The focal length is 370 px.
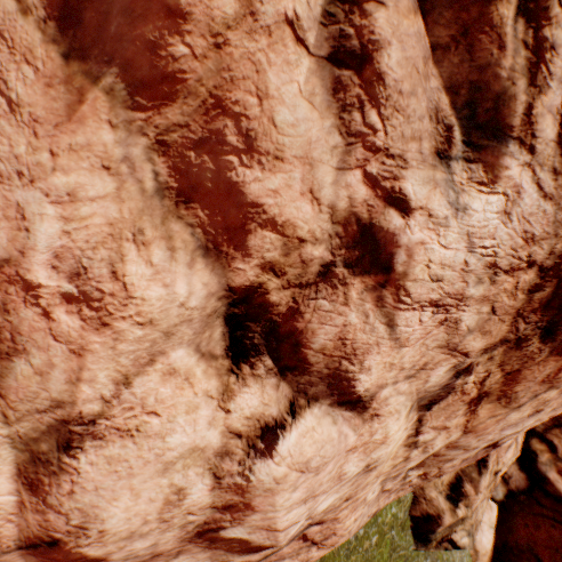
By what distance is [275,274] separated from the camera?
1.70m

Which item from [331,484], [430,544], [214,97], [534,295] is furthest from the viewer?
[430,544]

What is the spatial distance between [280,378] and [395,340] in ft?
2.06

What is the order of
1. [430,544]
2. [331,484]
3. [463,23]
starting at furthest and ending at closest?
[430,544], [331,484], [463,23]

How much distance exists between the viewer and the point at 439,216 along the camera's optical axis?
5.52 feet

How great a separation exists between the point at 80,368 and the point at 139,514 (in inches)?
30.8

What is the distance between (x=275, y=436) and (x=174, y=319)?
759mm

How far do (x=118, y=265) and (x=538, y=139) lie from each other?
2.01 metres

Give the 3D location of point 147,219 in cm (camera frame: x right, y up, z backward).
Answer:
(-56, 26, -155)

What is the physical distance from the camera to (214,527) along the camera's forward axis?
6.45 feet

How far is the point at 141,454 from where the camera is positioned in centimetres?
165

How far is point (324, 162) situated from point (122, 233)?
904 millimetres

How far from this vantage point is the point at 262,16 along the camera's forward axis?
1335 millimetres

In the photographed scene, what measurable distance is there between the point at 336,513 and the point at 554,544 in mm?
4373

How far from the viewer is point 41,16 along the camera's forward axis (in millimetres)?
1420

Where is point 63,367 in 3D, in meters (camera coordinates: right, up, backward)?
(-0.90, -0.36, -1.54)

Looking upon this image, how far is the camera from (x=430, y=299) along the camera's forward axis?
180cm

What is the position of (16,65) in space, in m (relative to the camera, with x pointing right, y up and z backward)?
(-1.01, 0.83, -1.43)

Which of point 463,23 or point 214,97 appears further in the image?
point 463,23

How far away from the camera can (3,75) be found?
1.43 metres

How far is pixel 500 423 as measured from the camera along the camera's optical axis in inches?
107

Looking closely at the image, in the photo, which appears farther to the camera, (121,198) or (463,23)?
(463,23)

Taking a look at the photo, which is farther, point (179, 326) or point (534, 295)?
point (534, 295)
